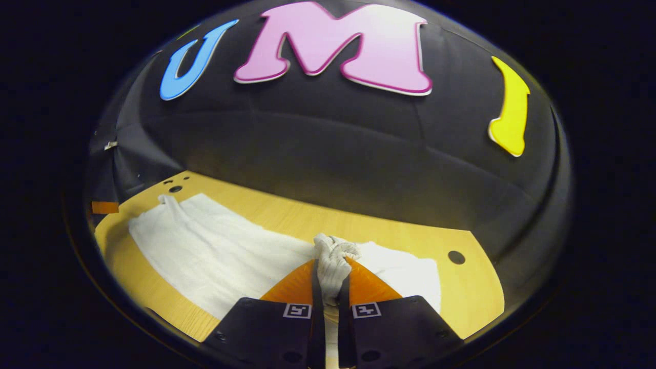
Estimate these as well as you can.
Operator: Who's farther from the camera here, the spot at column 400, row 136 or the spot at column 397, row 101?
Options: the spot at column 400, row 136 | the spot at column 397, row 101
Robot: the spot at column 400, row 136
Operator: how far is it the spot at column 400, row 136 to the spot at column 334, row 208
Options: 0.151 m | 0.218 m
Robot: 0.218 m
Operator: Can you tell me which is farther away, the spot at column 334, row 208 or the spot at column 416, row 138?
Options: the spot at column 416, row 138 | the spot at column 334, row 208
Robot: the spot at column 334, row 208
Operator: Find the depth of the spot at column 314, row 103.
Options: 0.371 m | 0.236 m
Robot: 0.236 m
